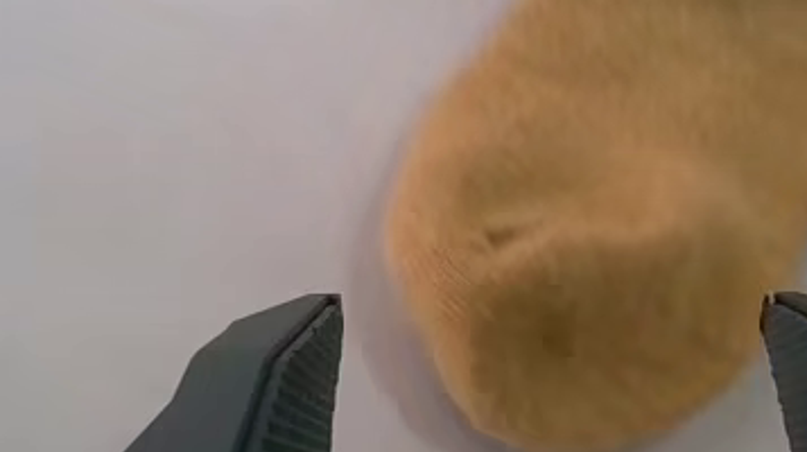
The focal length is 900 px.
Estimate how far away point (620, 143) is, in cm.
17.9
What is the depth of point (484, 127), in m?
0.169
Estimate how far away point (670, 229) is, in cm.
15.3
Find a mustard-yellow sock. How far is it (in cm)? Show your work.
Pixel: (622, 175)
Endpoints: (454, 80), (793, 265)
Span in the image = sqrt((793 - 454)^2 + (265 - 80)^2) = 386 px
Actual span: about 7.7 cm
Depth = focal length * actual span / span in the image = 900 * 7.7 / 386 = 18.0 cm
